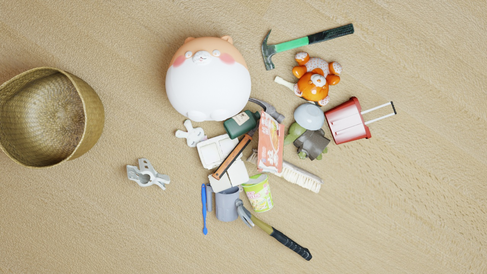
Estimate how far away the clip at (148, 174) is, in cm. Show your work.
Opposite edges: (126, 165), (165, 188)
Actual size ~ 15.4 cm
Size in the image = sqrt((165 - 126)**2 + (188 - 165)**2) = 45 px
Focal length ~ 350 px
Distance = focal length * actual size / size in the image = 350 * 15.4 / 45 = 119.8 cm
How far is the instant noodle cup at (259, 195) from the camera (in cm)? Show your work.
Opposite edges: (253, 175), (265, 211)
Actual size ~ 13.0 cm
Size in the image = sqrt((265 - 253)**2 + (211 - 175)**2) = 38 px
Distance = focal length * actual size / size in the image = 350 * 13.0 / 38 = 119.7 cm
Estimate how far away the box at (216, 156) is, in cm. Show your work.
Opposite edges: (215, 136), (231, 186)
Actual size ~ 17.8 cm
Size in the image = sqrt((231 - 215)**2 + (186 - 136)**2) = 52 px
Distance = focal length * actual size / size in the image = 350 * 17.8 / 52 = 119.8 cm
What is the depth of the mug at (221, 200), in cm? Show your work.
Opposite edges: (227, 188), (227, 221)
Actual size ~ 11.4 cm
Size in the image = 221 - 188 = 33 px
Distance = focal length * actual size / size in the image = 350 * 11.4 / 33 = 120.9 cm
